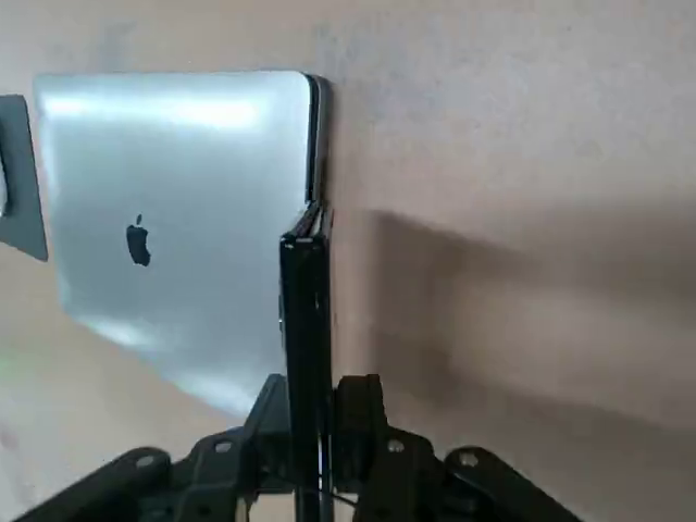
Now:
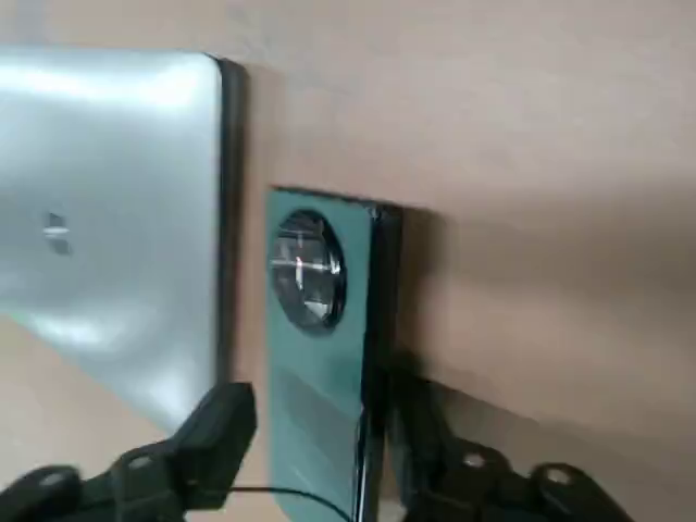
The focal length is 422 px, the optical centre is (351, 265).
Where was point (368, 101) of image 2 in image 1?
[458, 112]
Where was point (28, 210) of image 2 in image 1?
[104, 225]
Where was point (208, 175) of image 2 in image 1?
[295, 185]
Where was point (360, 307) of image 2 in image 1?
moved
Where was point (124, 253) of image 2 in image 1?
[202, 263]
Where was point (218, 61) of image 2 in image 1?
[308, 79]
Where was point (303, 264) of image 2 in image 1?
moved
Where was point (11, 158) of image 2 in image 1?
[89, 177]
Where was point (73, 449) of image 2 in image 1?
hidden
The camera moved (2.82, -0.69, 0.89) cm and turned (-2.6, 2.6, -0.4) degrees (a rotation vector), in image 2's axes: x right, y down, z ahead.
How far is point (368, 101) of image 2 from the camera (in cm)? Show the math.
Match in image 1: (458, 112)
Lens distortion: small
Corrected for the turn = (458, 112) rotated by (2.6, -2.6, 0.4) degrees = (441, 92)
Shift in x = 441 - 368 = 73 px
Pixels from centre = 441 - 351 = 90 px
Depth = (focal length * move right - pixels from centre * move ahead) / shift = (422 * 2.82 - 90 * 0.89) / 73 = (1190.04 - 80.1) / 73 = 1109.94 / 73 = 15.2 cm
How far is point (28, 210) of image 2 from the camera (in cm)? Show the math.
Match in image 1: (104, 225)
Lens distortion: small
Corrected for the turn = (104, 225) rotated by (2.6, -2.6, 0.4) degrees = (76, 202)
Shift in x = 76 - 28 = 48 px
Pixels from centre = 76 - 351 = -275 px
Depth = (focal length * move right - pixels from centre * move ahead) / shift = (422 * 2.82 - (-275) * 0.89) / 48 = (1190.04 - (-244.75)) / 48 = 1434.79 / 48 = 29.9 cm
